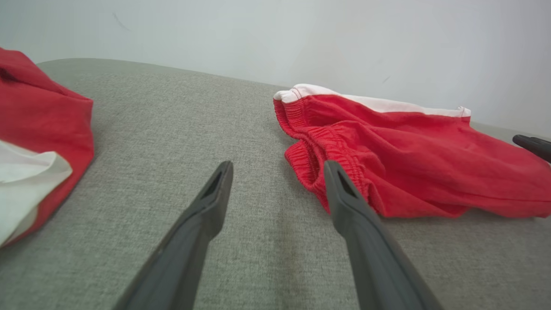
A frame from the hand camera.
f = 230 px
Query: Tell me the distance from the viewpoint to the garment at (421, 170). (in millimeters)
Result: 158 millimeters or so.
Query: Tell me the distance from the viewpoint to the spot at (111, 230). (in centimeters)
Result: Close to 12.5 centimeters.
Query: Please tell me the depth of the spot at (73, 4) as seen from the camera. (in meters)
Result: Close to 0.408 meters.
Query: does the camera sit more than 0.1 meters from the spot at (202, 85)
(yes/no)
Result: yes
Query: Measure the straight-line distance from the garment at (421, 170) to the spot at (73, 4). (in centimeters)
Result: That's roughly 61.3 centimeters.
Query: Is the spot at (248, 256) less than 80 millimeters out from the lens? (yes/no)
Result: no
